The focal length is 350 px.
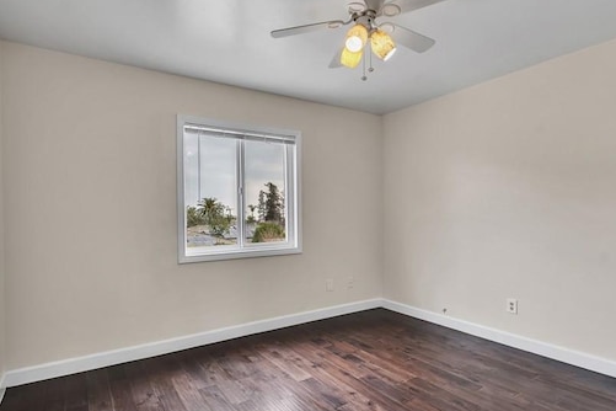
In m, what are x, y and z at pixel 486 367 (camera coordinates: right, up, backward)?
(1.35, -1.24, -2.68)

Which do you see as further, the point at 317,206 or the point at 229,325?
the point at 317,206

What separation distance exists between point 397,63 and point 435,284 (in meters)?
2.25

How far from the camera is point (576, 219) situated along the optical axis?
275 cm

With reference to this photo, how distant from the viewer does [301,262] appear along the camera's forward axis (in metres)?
3.71

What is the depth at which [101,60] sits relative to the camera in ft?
8.78

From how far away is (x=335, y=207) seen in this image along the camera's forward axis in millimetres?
3989

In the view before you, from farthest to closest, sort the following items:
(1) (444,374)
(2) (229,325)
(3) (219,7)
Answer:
(2) (229,325) → (1) (444,374) → (3) (219,7)

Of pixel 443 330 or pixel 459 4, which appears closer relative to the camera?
pixel 459 4

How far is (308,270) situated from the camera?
3.75 metres

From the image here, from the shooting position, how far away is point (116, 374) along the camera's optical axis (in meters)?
2.48

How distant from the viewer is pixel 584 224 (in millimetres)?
2705

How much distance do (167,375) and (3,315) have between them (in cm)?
116

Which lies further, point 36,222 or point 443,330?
point 443,330

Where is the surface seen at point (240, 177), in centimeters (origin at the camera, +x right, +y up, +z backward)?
(-67, 27, -342)

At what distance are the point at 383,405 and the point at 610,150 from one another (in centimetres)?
238

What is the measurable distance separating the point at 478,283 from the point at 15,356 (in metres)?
3.80

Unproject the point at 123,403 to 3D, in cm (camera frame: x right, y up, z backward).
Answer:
(-116, -124, -210)

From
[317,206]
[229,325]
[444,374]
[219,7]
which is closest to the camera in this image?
[219,7]

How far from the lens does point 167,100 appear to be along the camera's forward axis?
296 centimetres

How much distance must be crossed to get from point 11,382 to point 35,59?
88.2 inches

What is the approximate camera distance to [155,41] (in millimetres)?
2425

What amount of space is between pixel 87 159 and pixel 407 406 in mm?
2805
